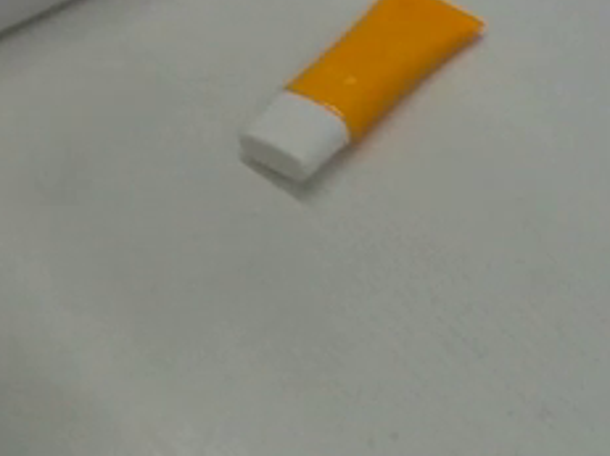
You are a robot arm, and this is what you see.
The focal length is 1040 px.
- Packing a shelf left to right in the order shown in the photo, does the orange tube go in after or before the white cap at (x=294, y=135)?
- After.
- After a pan to centre the orange tube that stops halfway, on which side of centre does the orange tube remain, right or left?
- Right.
